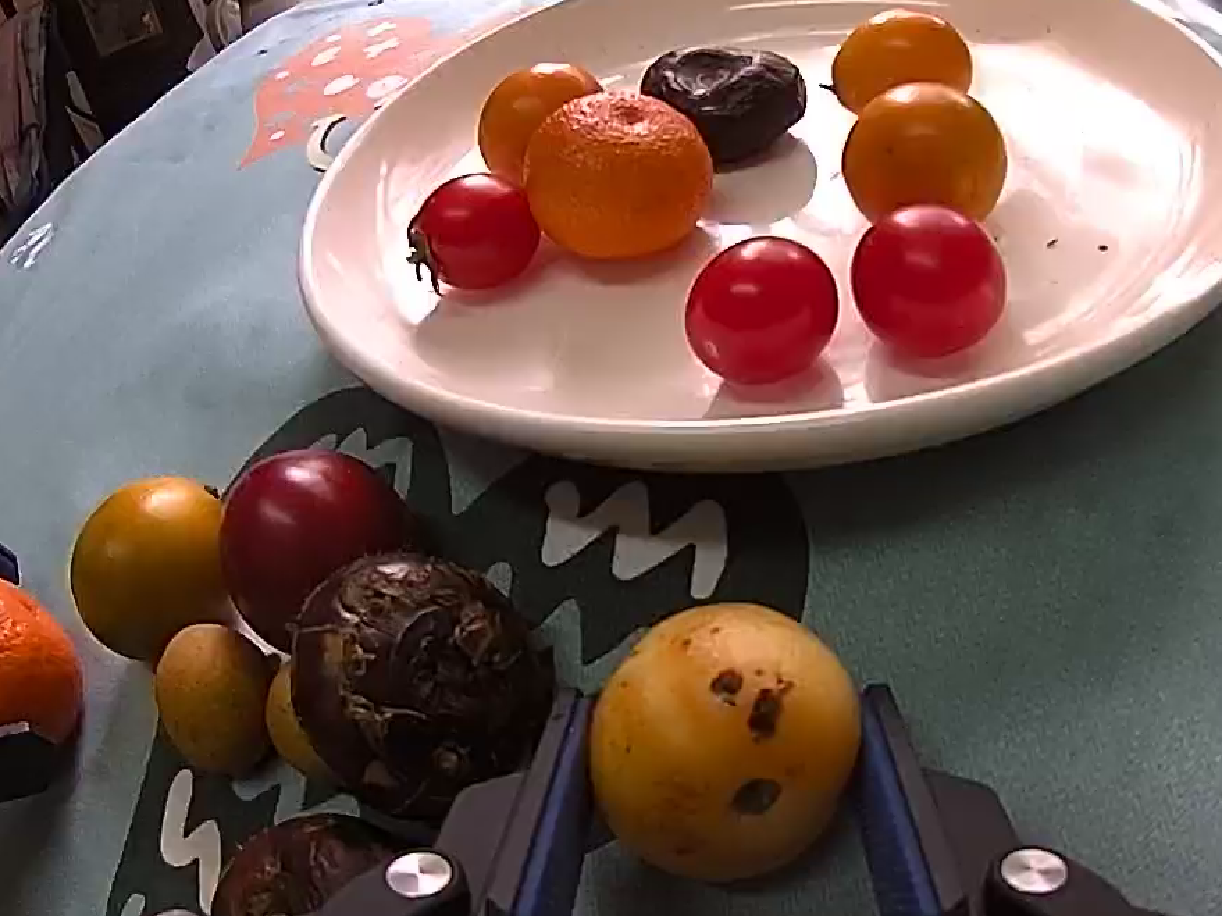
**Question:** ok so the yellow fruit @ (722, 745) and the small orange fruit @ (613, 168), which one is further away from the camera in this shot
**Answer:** small orange fruit

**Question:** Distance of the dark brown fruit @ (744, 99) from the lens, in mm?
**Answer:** 212

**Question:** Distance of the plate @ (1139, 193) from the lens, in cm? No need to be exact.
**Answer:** 19

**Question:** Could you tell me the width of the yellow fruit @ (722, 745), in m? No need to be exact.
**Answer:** 0.03

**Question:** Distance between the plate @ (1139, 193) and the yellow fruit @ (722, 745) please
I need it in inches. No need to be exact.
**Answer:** 7

